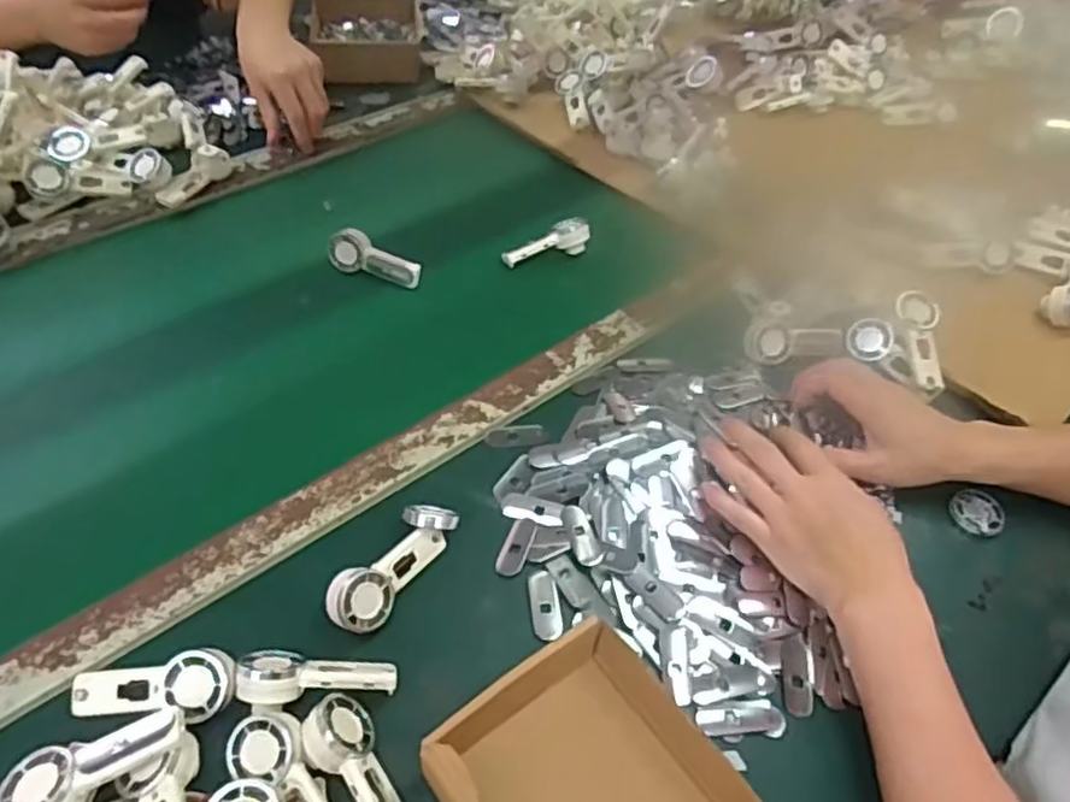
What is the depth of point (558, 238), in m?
0.767
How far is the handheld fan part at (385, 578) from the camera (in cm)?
51.7
